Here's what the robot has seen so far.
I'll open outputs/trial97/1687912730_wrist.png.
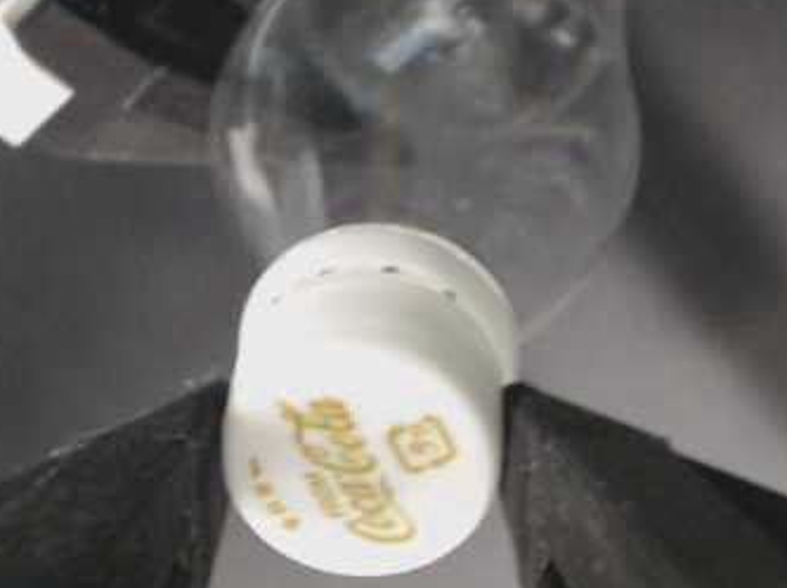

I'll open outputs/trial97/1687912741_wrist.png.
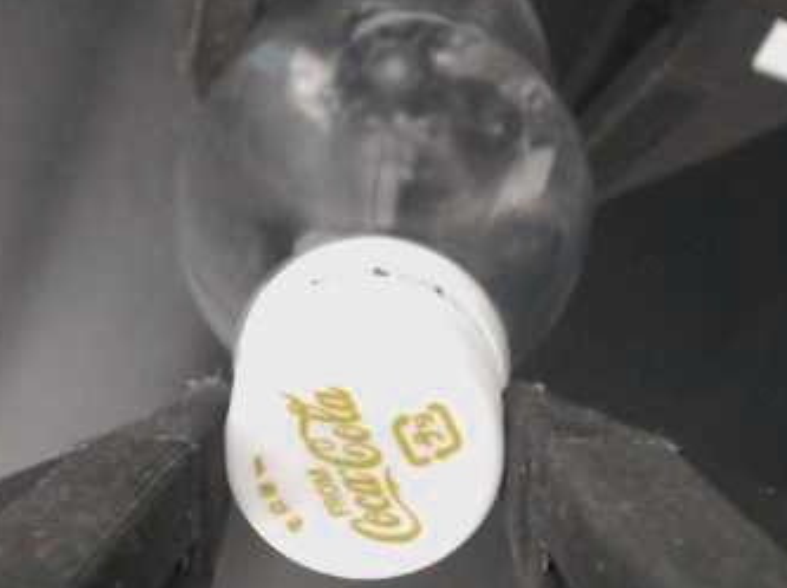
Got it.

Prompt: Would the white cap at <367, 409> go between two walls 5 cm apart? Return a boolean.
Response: true

